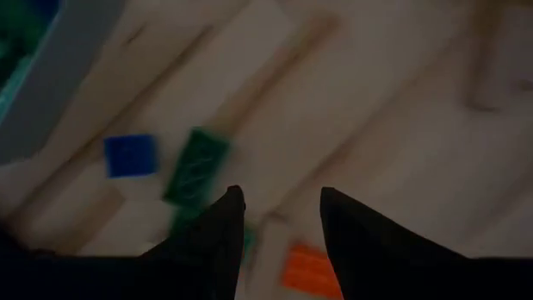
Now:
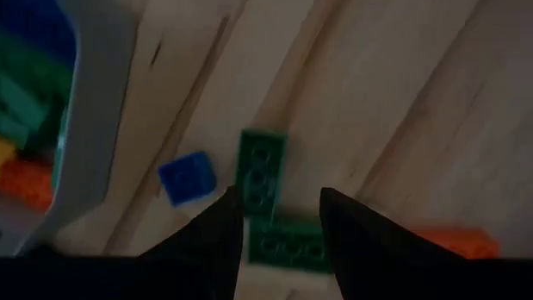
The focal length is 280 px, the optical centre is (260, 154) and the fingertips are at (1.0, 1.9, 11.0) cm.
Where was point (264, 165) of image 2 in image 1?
[205, 163]
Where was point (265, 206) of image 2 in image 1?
[195, 198]
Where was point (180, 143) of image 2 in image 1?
[132, 122]
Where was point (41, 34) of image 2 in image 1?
out of view
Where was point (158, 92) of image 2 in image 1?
[124, 71]
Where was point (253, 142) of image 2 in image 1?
[200, 141]
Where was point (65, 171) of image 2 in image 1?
[7, 120]
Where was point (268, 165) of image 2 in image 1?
[208, 165]
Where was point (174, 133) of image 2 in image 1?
[129, 112]
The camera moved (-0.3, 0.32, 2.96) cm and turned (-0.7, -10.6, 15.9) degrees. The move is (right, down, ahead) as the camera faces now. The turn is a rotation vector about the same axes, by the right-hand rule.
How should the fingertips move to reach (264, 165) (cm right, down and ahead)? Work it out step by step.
In image 1: (205, 163)
Lens distortion: small
Corrected for the turn = (205, 163) rotated by (0.7, 10.6, -15.9) degrees = (261, 167)
Parallax in x = 261 - 264 = -3 px, too small to triangulate
Depth by eye ≈ 19.1 cm
Right of the camera = (x - centre x) × depth / focal length = (264 - 260) × 19.1 / 280 = 0.3 cm
Down from the camera = (y - centre y) × depth / focal length = (165 - 154) × 19.1 / 280 = 0.8 cm
From the fingertips = (right, down, depth) - fingertips = (0.3, 0.8, 19.1) - (1.0, 1.9, 11.0) = (-0.7, -1.1, 8.1) cm
If I closed now, would that point be between the fingertips? no
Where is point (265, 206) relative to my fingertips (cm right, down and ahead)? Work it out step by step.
In image 1: (195, 198)
Lens distortion: small
Corrected for the turn = (195, 198) rotated by (0.7, 10.6, -15.9) degrees = (261, 202)
Parallax in x = 261 - 265 = -4 px, too small to triangulate
Depth by eye ≈ 19.5 cm
Right of the camera = (x - centre x) × depth / focal length = (265 - 260) × 19.5 / 280 = 0.3 cm
Down from the camera = (y - centre y) × depth / focal length = (206 - 154) × 19.5 / 280 = 3.6 cm
From the fingertips = (right, down, depth) - fingertips = (0.3, 3.6, 19.5) - (1.0, 1.9, 11.0) = (-0.7, 1.7, 8.5) cm
If I closed now, would that point be between the fingertips? no
